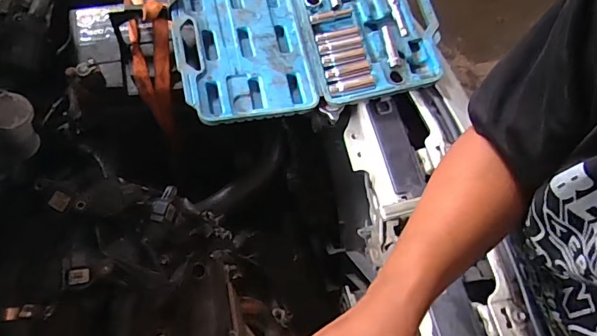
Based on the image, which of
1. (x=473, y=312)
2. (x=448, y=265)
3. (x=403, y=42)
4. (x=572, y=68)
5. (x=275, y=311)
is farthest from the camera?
(x=275, y=311)

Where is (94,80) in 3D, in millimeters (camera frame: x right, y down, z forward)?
(-310, -132, 607)

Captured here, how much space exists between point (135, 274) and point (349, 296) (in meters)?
0.38

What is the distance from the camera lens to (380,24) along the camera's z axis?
2.129 ft

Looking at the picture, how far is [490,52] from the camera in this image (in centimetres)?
166.7

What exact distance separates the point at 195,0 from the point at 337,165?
0.34 meters

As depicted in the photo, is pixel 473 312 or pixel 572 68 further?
pixel 473 312

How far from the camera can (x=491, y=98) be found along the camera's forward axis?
391 mm

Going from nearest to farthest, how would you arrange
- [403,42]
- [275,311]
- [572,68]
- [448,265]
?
1. [572,68]
2. [448,265]
3. [403,42]
4. [275,311]

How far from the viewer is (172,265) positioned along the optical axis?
603 mm

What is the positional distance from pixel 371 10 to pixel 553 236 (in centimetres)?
43.0

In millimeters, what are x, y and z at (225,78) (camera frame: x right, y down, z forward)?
(-105, -128, 589)

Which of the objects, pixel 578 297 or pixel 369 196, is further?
pixel 369 196

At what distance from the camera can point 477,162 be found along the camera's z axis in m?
0.39

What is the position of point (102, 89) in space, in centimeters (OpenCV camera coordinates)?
(-30.1, -12.0, 61.4)

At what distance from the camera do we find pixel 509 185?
38.9cm

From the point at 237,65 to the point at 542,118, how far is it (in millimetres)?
398

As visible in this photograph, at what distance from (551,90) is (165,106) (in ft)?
1.75

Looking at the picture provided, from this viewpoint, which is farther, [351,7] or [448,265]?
[351,7]

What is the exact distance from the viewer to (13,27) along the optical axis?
538mm

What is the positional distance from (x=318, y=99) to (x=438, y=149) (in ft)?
0.59

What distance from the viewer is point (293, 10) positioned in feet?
2.16

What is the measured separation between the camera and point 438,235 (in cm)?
36.3
